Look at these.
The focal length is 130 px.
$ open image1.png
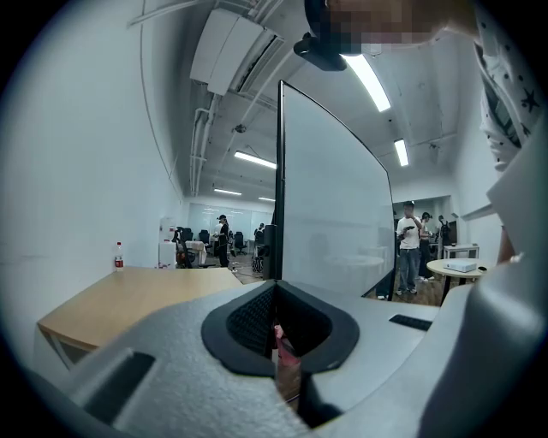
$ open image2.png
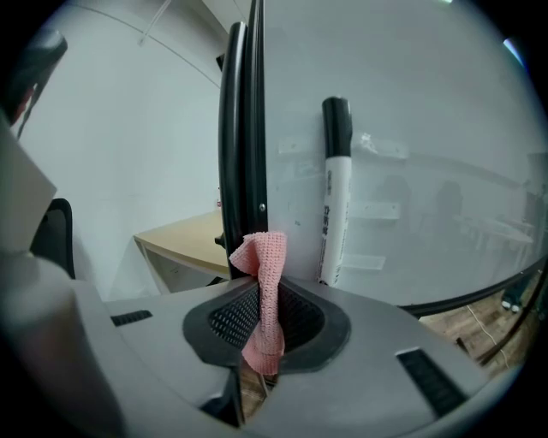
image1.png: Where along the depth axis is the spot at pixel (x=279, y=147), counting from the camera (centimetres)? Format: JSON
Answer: {"value_cm": 31.9}
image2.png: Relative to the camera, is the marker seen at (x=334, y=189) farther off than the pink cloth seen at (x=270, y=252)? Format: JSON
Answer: {"value": false}
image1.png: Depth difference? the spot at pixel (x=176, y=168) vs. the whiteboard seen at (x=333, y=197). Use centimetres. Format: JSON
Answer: {"value_cm": 215.1}
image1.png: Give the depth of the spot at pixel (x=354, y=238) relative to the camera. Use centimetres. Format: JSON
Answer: {"value_cm": 48.0}
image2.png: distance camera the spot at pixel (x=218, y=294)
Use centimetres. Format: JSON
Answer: {"value_cm": 6.7}
